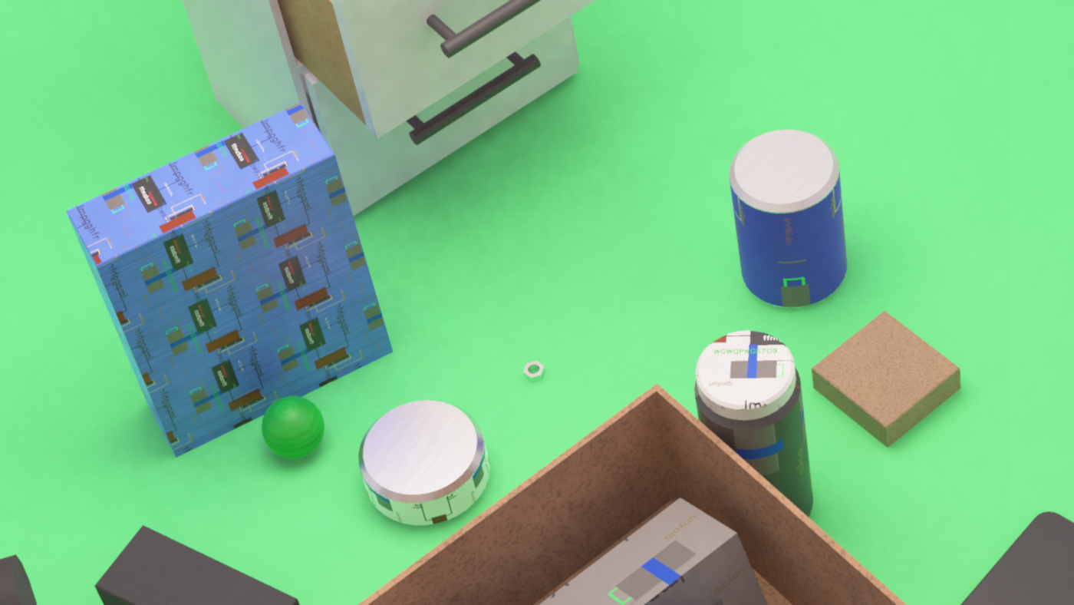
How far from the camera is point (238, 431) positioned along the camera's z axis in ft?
6.154

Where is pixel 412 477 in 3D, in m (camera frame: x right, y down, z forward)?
(-0.082, 0.115, 1.786)

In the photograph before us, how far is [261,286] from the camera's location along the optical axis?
1.792 metres

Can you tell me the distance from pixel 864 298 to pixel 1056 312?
0.431 feet

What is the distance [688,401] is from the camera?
1.837 metres

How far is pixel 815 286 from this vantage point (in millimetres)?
1856

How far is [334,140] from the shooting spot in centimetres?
191.5

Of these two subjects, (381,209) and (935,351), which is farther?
(381,209)

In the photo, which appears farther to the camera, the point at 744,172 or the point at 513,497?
the point at 744,172

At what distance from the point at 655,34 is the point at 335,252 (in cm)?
38.1

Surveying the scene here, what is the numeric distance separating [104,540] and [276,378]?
160 mm

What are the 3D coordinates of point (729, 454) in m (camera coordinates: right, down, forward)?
(0.118, 0.093, 1.657)

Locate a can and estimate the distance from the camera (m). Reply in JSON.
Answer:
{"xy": [424, 462], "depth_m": 1.793}

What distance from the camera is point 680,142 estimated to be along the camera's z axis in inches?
78.22

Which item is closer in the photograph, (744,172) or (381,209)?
(744,172)

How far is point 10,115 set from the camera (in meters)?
2.103

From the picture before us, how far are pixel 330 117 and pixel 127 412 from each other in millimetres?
251

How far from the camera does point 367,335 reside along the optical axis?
6.151 feet
